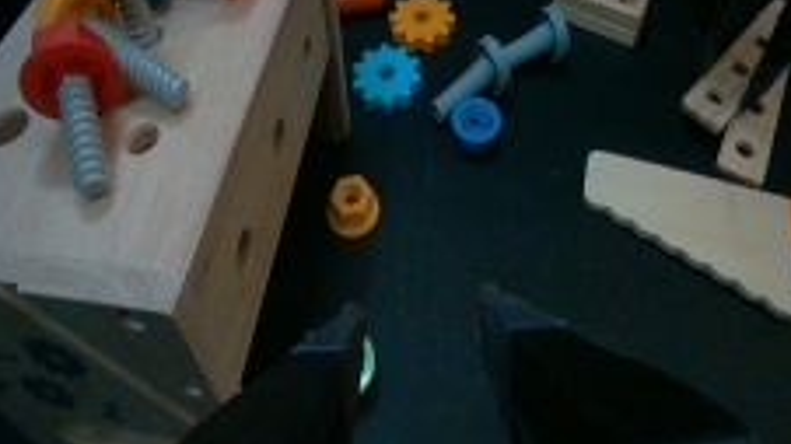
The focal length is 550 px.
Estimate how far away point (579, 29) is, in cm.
42.0
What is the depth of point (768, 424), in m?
0.272
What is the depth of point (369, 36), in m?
0.429
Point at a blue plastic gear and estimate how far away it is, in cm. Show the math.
Pixel: (386, 78)
Opposite edges: (364, 56), (409, 101)
Apparent size = √((409 − 364)² + (101 − 56)²) = 64 px
Physical size ≈ 4.8 cm
Distance = focal length × physical size / apparent size = 550 × 4.8 / 64 = 41.2 cm
